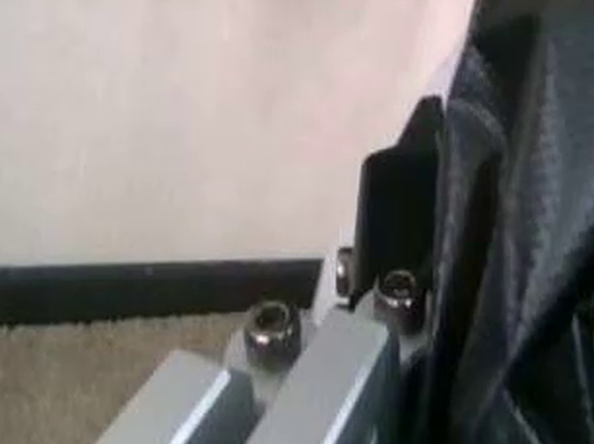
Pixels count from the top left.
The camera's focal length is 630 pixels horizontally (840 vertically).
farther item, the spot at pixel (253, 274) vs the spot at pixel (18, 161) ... the spot at pixel (253, 274)
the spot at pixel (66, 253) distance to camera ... 569 mm
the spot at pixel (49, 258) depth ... 567 mm
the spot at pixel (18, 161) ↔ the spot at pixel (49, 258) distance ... 87 mm
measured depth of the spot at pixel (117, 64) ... 473 mm
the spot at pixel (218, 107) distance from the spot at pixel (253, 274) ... 171 mm
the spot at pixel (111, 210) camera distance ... 556 mm
